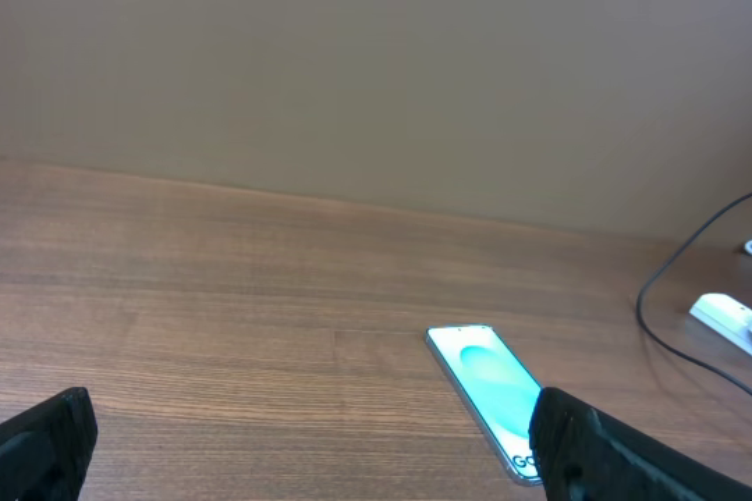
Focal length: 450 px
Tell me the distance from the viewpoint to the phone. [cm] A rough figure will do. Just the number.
35

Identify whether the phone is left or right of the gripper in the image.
right

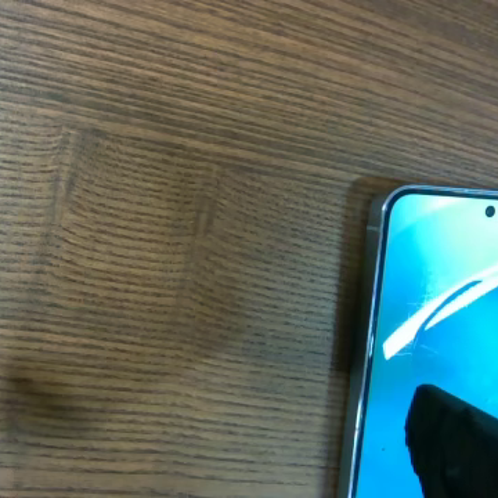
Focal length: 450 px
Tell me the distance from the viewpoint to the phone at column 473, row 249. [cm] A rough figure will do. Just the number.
13

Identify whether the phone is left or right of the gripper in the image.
right

